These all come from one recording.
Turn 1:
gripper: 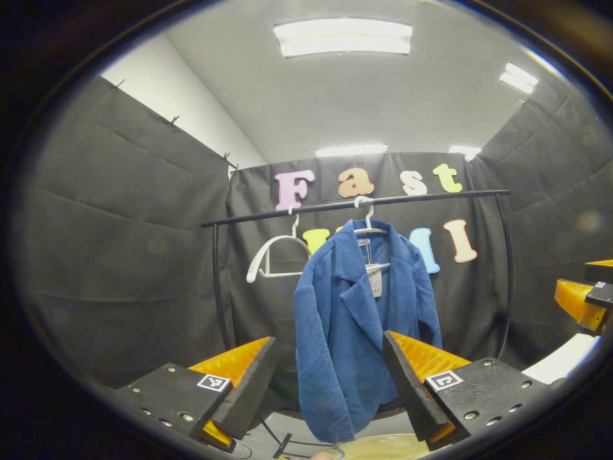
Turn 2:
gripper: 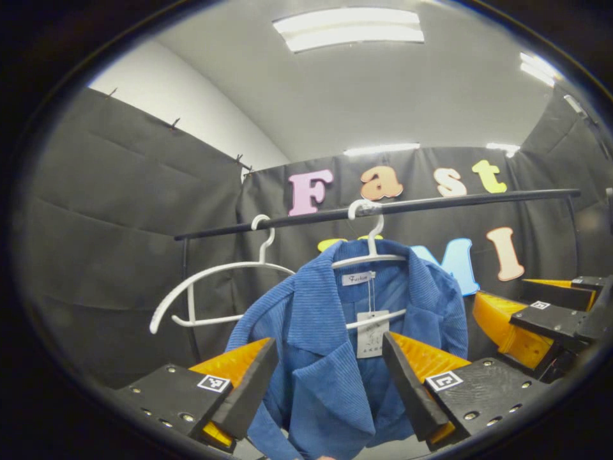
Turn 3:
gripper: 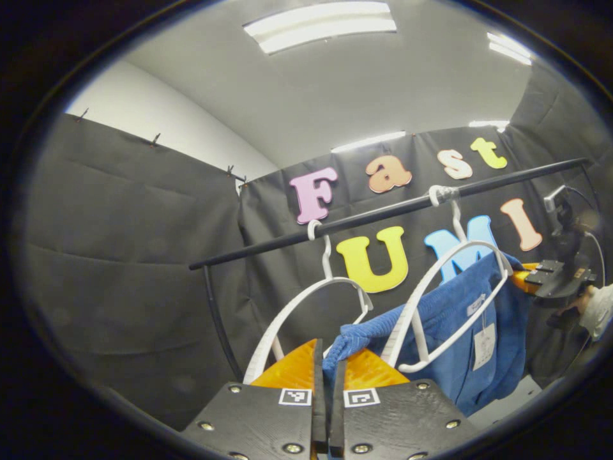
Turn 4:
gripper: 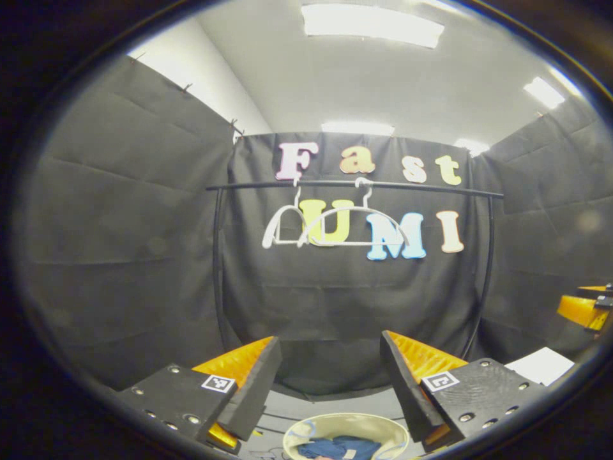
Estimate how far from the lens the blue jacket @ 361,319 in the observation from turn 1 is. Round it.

0.4m

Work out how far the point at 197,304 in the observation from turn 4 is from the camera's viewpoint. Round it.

1.0m

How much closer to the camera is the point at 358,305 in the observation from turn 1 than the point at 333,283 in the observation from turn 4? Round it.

0.6m

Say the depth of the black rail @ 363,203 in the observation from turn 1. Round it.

0.5m

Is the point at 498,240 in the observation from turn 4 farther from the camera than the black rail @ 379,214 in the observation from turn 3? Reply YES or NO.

YES

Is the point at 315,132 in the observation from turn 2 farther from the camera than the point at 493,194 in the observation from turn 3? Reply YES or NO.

YES

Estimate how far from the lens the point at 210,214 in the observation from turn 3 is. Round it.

1.1m

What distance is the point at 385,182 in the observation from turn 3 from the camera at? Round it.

1.0m

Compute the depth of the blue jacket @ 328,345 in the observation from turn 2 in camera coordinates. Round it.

0.2m

